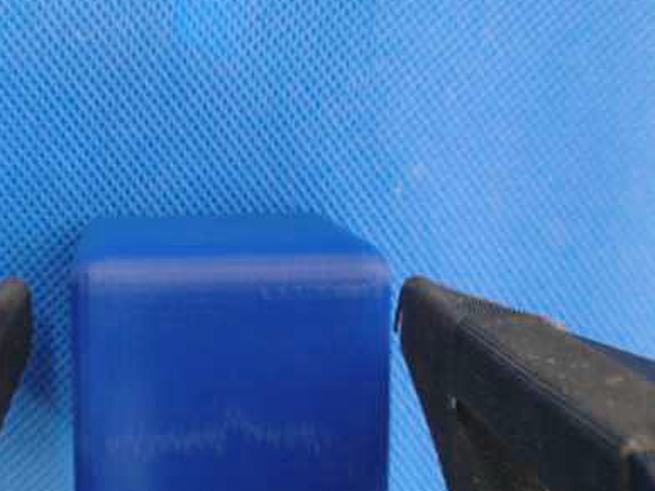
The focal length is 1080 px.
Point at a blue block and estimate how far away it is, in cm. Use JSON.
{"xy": [234, 336], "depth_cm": 13.7}
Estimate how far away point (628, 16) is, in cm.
17.9
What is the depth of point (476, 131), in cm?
18.0
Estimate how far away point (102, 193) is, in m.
0.18
